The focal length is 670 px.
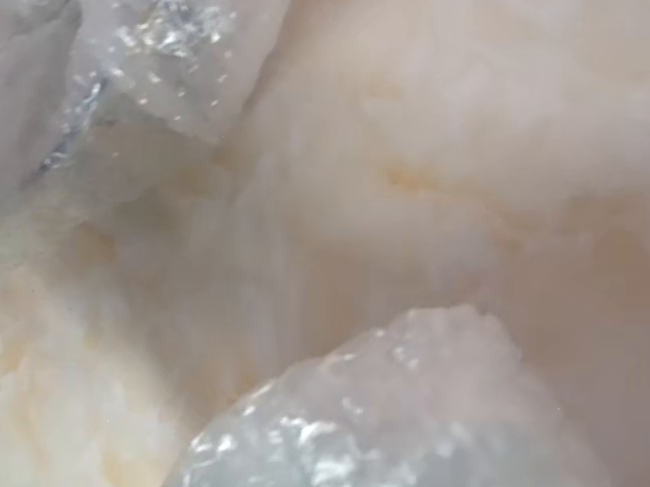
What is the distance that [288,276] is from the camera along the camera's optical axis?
0.20 m

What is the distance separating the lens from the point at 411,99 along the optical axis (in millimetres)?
183

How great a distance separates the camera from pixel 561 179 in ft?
0.52

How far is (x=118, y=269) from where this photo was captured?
0.782 feet

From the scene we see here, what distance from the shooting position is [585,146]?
0.16m

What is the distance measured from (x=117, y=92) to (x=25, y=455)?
0.510ft

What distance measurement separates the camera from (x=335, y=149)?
0.19m

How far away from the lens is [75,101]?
0.545 feet

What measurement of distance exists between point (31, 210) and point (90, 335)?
69 mm

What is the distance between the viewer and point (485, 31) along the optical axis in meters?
0.17

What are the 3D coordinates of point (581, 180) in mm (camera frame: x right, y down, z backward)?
(57, -13, -155)

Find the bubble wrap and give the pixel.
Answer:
(436, 473)

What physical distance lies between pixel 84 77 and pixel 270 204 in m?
0.07

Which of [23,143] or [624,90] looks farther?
[23,143]

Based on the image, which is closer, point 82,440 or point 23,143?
point 23,143

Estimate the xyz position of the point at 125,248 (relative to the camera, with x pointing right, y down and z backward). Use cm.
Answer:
(-7.3, 0.2, -23.9)

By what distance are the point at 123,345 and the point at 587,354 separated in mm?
153

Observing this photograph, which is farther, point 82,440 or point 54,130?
point 82,440
